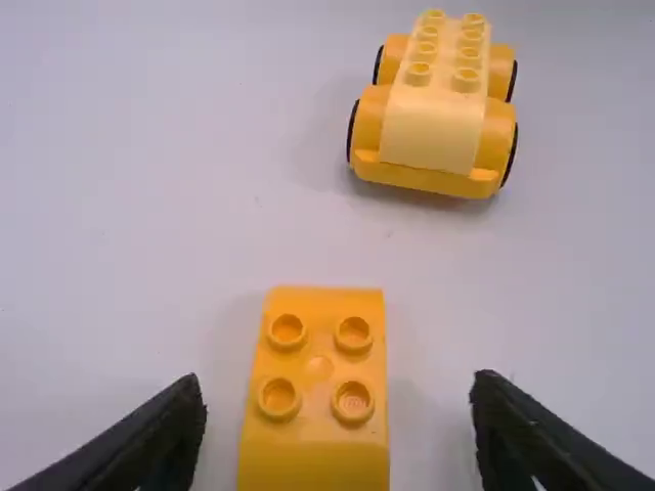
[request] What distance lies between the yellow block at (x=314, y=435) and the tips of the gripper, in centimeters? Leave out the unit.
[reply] 1.3
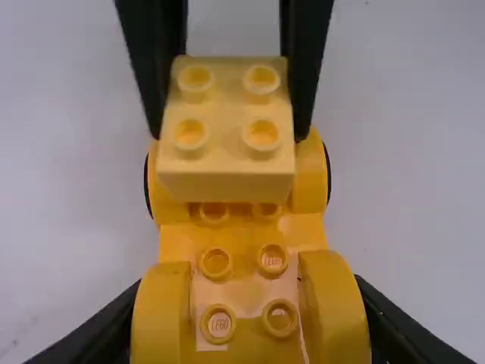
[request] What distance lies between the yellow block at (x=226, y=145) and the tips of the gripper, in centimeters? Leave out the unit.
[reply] 5.0
